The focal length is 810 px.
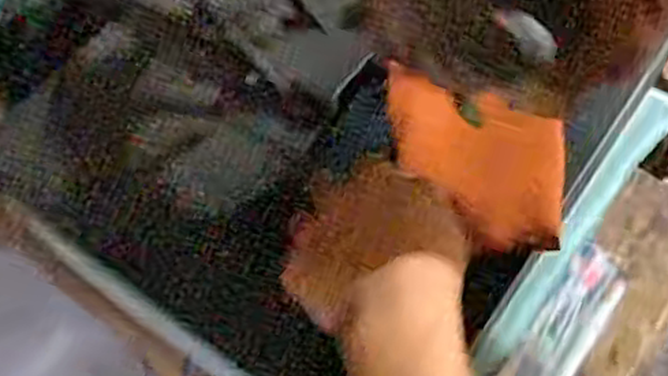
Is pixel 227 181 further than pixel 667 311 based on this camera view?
No

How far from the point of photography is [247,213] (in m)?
0.609

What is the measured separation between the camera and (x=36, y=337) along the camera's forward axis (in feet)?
5.585

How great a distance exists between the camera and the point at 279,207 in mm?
608

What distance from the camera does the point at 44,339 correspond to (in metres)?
1.708

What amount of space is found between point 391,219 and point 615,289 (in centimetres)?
24.4

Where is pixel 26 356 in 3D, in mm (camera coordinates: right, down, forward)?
(-583, 321, 1685)

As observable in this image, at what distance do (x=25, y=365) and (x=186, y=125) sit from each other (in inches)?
48.21

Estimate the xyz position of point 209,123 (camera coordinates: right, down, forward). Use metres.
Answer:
(-0.090, -0.049, 0.619)

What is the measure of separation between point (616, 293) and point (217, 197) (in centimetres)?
35.4

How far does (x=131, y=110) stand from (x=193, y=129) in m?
0.047

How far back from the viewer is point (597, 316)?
2.234 feet

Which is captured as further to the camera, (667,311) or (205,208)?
(667,311)

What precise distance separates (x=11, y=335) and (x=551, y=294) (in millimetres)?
1289

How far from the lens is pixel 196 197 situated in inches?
24.06

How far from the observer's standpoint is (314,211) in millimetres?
604

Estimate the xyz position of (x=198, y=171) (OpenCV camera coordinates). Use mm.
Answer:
(-97, -13, 616)

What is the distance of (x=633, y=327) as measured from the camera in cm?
68.3

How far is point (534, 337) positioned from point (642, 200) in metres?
0.173

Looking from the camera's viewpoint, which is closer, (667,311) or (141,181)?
(141,181)

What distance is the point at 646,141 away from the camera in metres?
0.689
